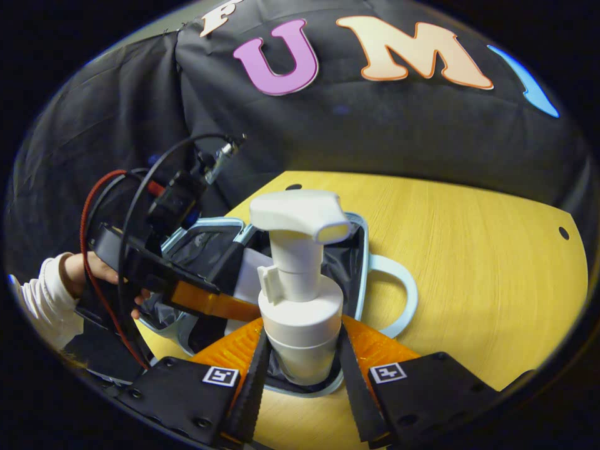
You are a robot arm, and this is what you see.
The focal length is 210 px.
From the lens, the point at (301, 270) is about 8.7 cm away.
The vector from the point at (454, 132) to the point at (149, 310) has a length of 86.1 cm.
Weighing the point at (149, 310) against the point at (246, 175) for camera distance, the nearer is the point at (149, 310).
The estimated depth of the point at (399, 186) from the camera is 52.8 cm.
